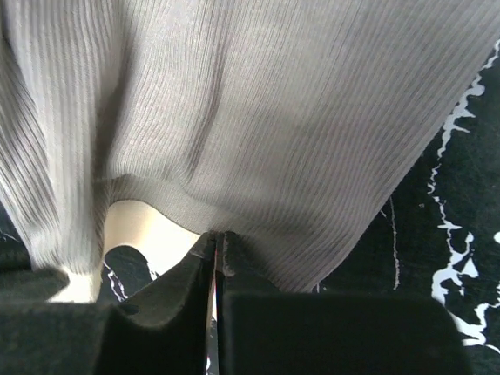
Input: Is the gripper's aim off the garment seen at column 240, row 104 by no more than 2 centimetres? Format: JSON
Output: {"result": false}
Input: Forward distance along the tool axis, fingertips to the garment in cm? Format: JSON
Output: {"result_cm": 1.0}
